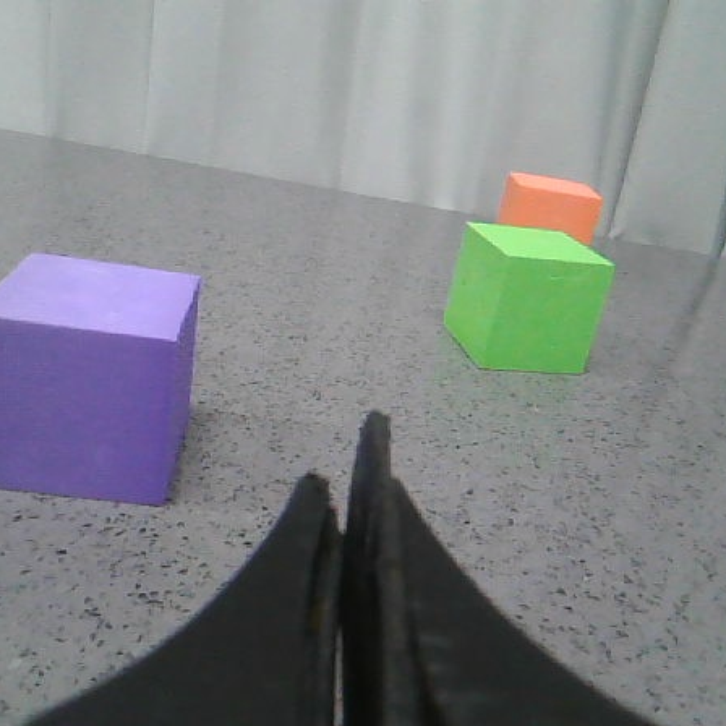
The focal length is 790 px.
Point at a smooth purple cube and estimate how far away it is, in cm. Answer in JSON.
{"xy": [83, 380], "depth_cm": 23.9}
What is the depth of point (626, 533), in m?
0.291
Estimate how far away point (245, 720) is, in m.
0.059
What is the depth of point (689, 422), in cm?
39.2
